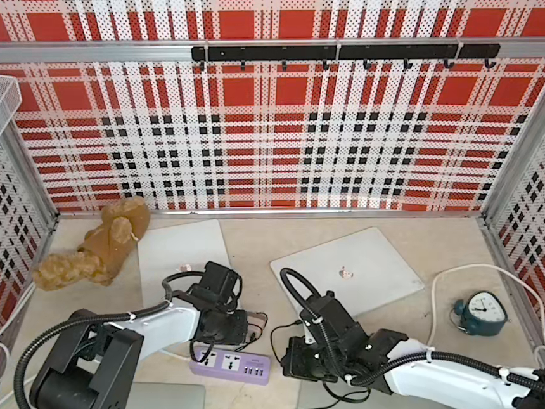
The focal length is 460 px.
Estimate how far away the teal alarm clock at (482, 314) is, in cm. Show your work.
Opposite edges: (461, 325), (503, 303)
Physical size ≈ 10.2 cm
Size in the image = √((503 − 461)² + (325 − 303)²) = 47 px
Depth = focal length × physical size / size in the image = 460 × 10.2 / 47 = 99.8 cm
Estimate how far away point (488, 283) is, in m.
1.092
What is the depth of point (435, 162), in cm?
116.9
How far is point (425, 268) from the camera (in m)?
1.119
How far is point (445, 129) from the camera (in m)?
1.095
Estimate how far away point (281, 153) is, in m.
1.159
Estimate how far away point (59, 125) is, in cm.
106.6
